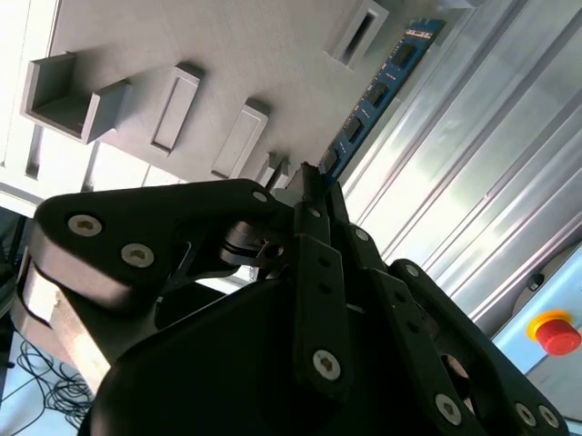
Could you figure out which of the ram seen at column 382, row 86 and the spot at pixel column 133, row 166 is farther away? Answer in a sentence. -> That would be the spot at pixel column 133, row 166.
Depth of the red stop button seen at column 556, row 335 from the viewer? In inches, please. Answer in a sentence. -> It's roughly 11.1 in from the lens.
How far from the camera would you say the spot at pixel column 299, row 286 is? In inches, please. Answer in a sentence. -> I'd estimate 3.3 in.
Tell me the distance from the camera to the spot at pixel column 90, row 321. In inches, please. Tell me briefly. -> Maybe 2.7 in.
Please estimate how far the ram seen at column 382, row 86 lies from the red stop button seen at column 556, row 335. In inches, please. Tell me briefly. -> Around 10.3 in, point to point.
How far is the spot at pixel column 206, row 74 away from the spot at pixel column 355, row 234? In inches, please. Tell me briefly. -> Just about 6.2 in.
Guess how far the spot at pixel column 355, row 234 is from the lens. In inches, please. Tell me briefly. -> Looks like 5.1 in.
